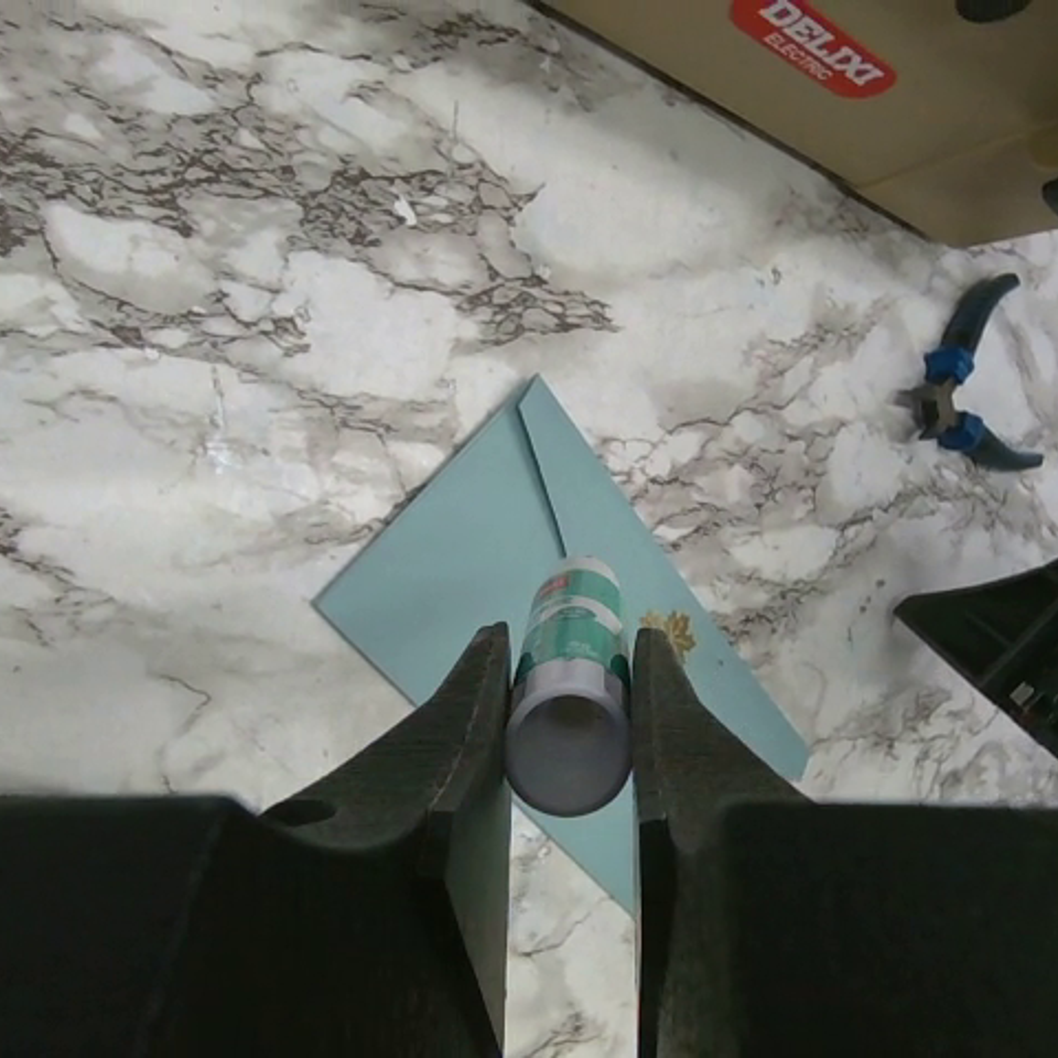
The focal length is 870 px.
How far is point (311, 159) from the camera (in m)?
0.25
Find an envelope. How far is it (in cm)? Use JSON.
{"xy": [525, 501], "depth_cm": 30.1}
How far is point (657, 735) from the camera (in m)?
0.10
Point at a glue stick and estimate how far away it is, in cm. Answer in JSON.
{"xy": [569, 726], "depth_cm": 10.4}
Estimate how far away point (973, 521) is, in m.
0.52
